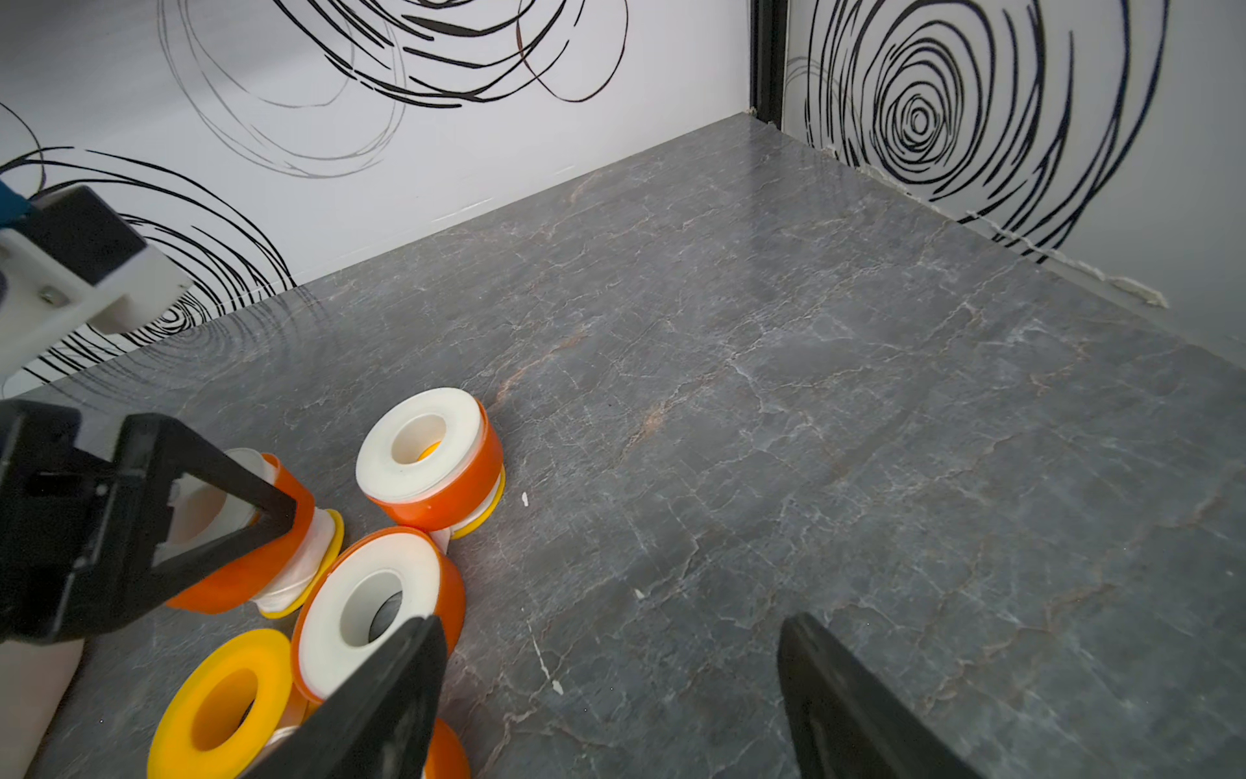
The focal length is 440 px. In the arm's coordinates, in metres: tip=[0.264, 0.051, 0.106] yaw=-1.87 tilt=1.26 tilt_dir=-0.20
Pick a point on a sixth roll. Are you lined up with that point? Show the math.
Sixth roll: at (268, 559)
Spot straight below the gripper: (685, 727)
Error right in the picture: about -0.188 m
Error up in the picture: about 0.060 m
Picture right, in the arm's axes = (cos(yaw), sin(yaw)) = (cos(-1.87), sin(-1.87)) = (-0.295, -0.956)
Picture up, in the arm's axes = (-sin(yaw), cos(yaw)) = (0.956, -0.295)
Move = error right * picture right + error up * picture up = -0.188 * (-0.295, -0.956) + 0.060 * (0.956, -0.295) = (0.113, 0.162) m
Target = tip + move = (0.264, 0.051) + (0.113, 0.162) = (0.377, 0.213) m
Distance to move = sqrt(0.113^2 + 0.162^2) = 0.198 m
Lined up (within 0.02 m)? 0.198 >= 0.02, so no
